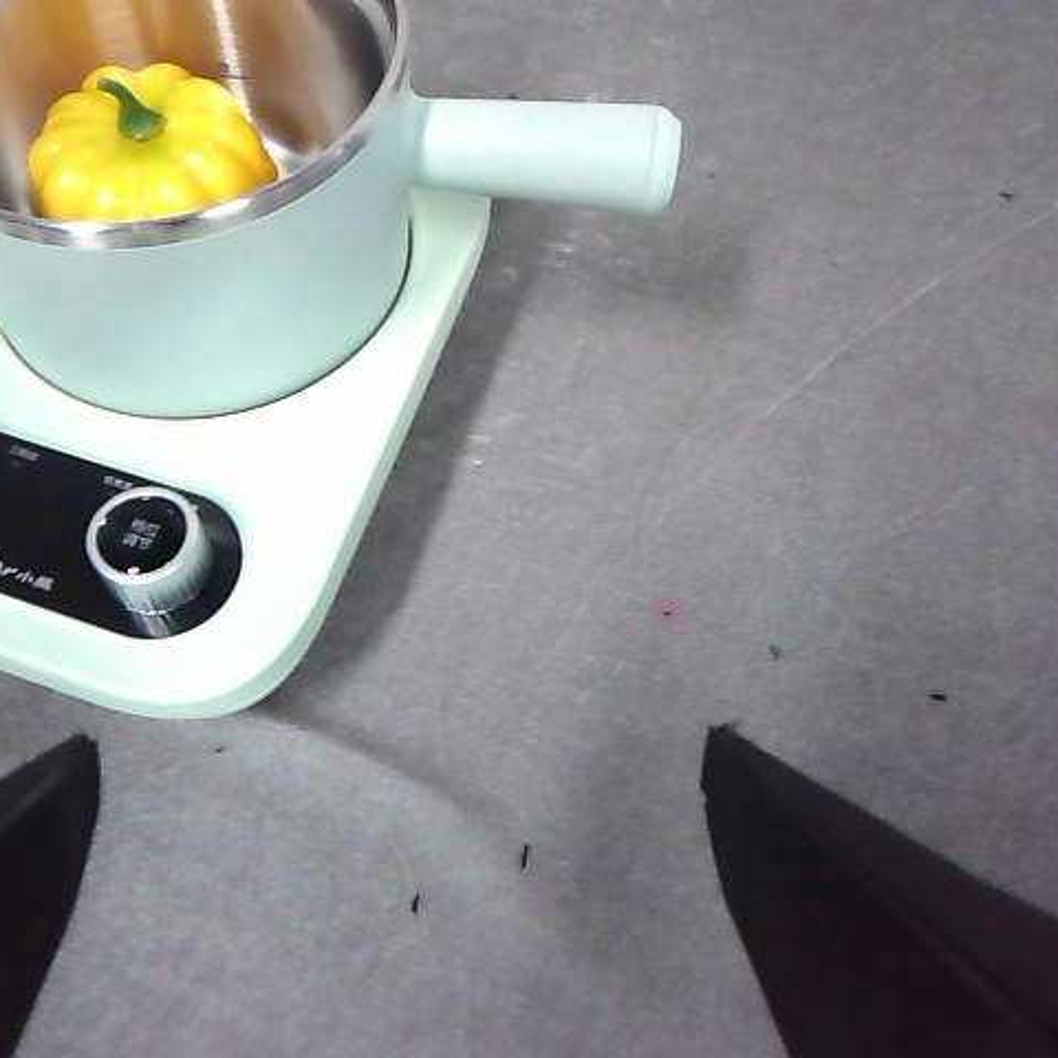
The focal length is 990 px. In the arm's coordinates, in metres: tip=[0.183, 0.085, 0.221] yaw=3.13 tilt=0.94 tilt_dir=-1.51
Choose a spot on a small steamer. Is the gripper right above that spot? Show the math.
Small steamer: at (206, 263)
Going straight down, the gripper lands at: (461, 993)
Gap right in the picture ≈ -0.061 m
Gap up in the picture ≈ 0.163 m
Picture right, in the arm's axes = (cos(yaw), sin(yaw)) = (cos(3.13), sin(3.13)) = (-1.000, 0.012)
Picture up, in the arm's axes = (-sin(yaw), cos(yaw)) = (-0.012, -1.000)
Move = gap right * picture right + gap up * picture up = -0.061 * (-1.000, 0.012) + 0.163 * (-0.012, -1.000) = (0.059, -0.164) m
Goal = tip + move = (0.183, 0.085) + (0.059, -0.164) = (0.242, -0.079) m
Length of the move = sqrt(0.059^2 + (-0.164)^2) = 0.174 m
Lined up (within 0.02 m)? 0.174 >= 0.02, so no
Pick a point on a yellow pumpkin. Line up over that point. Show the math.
Yellow pumpkin: at (153, 144)
Going straight down, the gripper lands at: (461, 993)
Gap right in the picture ≈ -0.090 m
Gap up in the picture ≈ 0.233 m
Picture right, in the arm's axes = (cos(yaw), sin(yaw)) = (cos(3.13), sin(3.13)) = (-1.000, 0.012)
Picture up, in the arm's axes = (-sin(yaw), cos(yaw)) = (-0.012, -1.000)
Move = gap right * picture right + gap up * picture up = -0.090 * (-1.000, 0.012) + 0.233 * (-0.012, -1.000) = (0.087, -0.234) m
Goal = tip + move = (0.183, 0.085) + (0.087, -0.234) = (0.270, -0.149) m
Length of the move = sqrt(0.087^2 + (-0.234)^2) = 0.250 m
Lined up before the move (within 0.02 m)? 0.250 >= 0.02, so no
